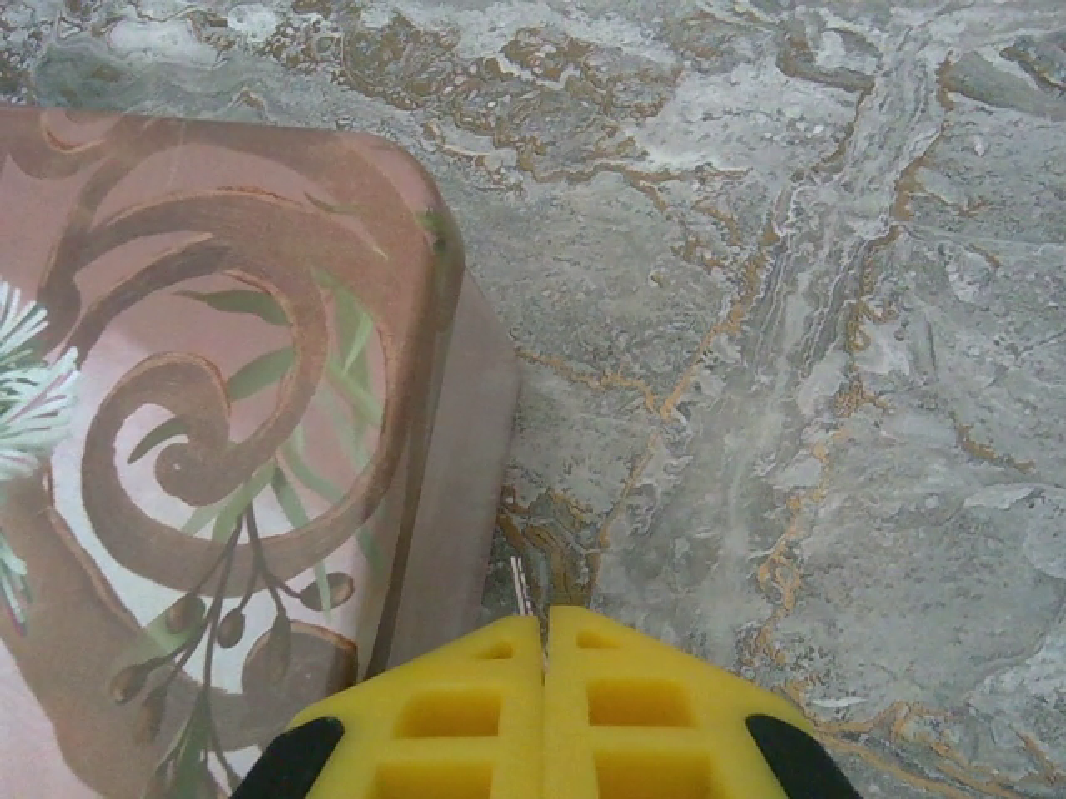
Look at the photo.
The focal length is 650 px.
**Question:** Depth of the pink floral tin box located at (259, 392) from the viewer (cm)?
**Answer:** That's 8.2cm.

